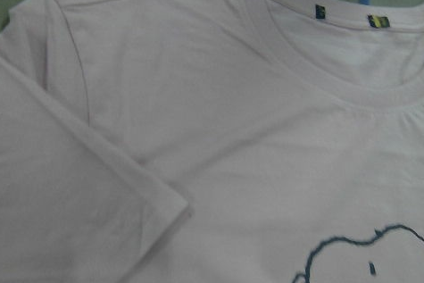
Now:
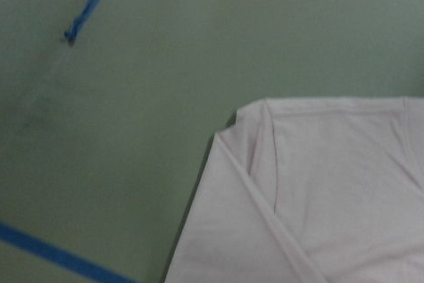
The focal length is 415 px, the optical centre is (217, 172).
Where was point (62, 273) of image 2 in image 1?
out of view
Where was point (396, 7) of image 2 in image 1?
out of view
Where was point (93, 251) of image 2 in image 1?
out of view
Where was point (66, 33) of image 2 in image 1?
out of view
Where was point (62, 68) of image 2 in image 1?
out of view
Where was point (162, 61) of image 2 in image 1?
out of view
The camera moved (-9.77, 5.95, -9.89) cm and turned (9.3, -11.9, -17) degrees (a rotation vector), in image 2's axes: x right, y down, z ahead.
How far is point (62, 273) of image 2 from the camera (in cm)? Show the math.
In image 1: out of view, so can't triangulate
Estimated depth ≈ 27.2 cm
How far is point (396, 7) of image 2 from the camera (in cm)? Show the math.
In image 1: out of view, so can't triangulate
Estimated depth ≈ 41.1 cm
